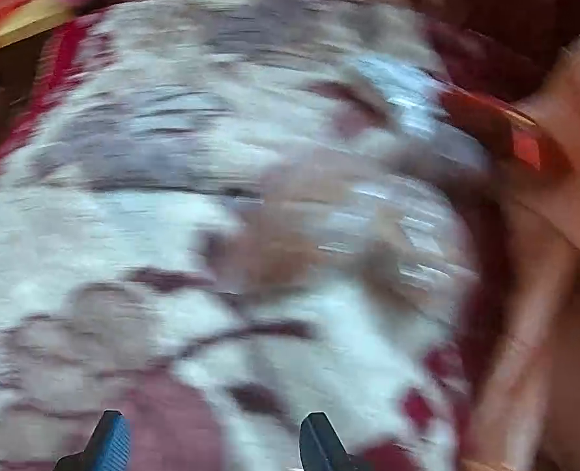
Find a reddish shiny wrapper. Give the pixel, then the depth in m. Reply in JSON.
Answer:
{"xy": [511, 133], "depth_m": 0.166}

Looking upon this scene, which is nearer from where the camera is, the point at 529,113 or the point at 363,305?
the point at 363,305

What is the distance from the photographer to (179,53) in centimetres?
31.5

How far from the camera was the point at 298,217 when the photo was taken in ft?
0.534

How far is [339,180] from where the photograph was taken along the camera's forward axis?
16.9cm

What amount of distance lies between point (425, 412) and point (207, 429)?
0.093 metres

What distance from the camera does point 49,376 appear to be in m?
0.153

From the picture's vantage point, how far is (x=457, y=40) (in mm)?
313

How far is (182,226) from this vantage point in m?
0.199

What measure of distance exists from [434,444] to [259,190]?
0.147 meters

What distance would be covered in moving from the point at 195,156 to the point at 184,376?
11.9 cm

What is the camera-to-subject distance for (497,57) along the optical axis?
30.9cm

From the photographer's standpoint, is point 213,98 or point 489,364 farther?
point 213,98

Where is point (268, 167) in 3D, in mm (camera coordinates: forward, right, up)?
(208, -11, 36)

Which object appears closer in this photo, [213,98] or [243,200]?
[243,200]

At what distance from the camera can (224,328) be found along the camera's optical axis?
0.167 m

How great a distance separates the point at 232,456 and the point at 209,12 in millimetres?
362

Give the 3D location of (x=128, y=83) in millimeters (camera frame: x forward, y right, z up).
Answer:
(294, -124, 131)
